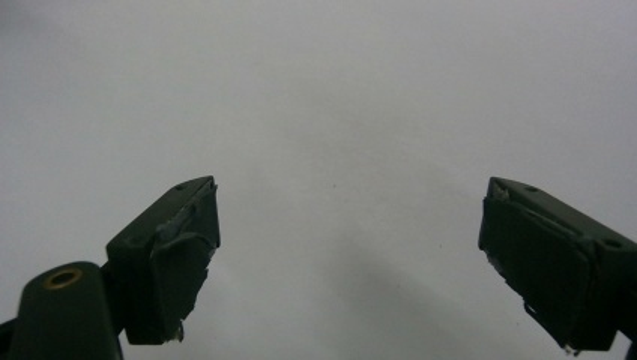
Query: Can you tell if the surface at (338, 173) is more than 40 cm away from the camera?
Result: nope
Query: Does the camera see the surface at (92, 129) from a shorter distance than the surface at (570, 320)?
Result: nope
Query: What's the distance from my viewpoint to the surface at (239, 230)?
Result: 15.5 cm
